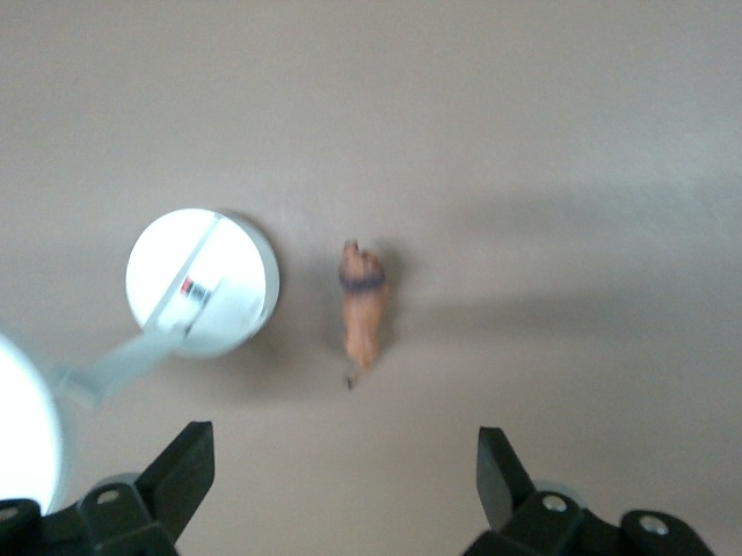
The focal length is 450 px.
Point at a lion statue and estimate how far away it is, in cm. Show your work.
Position in the image: (362, 304)
Opposite edges: (343, 308), (386, 305)
Size in the image = √((386 − 343)² + (308 − 305)²) = 43 px
Physical size ≈ 3.3 cm
Depth = focal length × physical size / size in the image = 450 × 3.3 / 43 = 34.5 cm
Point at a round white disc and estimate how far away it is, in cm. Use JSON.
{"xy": [203, 283], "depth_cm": 36.6}
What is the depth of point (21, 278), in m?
0.410
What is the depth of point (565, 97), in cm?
34.8
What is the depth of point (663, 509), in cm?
38.5
